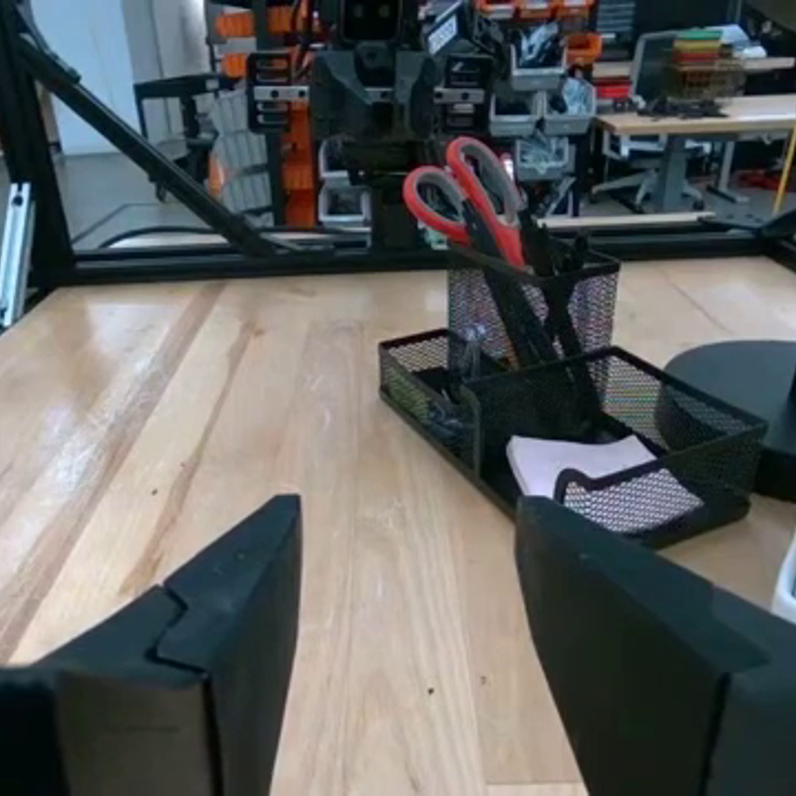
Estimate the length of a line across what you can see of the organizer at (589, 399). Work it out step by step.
Actual span ~ 21.9 cm
Edge pixels: (380, 386), (752, 475)
Span in the image = sqrt((752 - 380)**2 + (475 - 386)**2) = 382 px
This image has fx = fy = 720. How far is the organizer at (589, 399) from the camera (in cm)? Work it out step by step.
Depth = focal length * actual span / span in the image = 720 * 21.9 / 382 = 41.3 cm
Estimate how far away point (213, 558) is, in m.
0.08
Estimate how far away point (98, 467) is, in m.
0.42
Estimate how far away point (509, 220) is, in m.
0.44
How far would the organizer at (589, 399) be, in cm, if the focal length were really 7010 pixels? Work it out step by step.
Depth = focal length * actual span / span in the image = 7010 * 21.9 / 382 = 401.9 cm
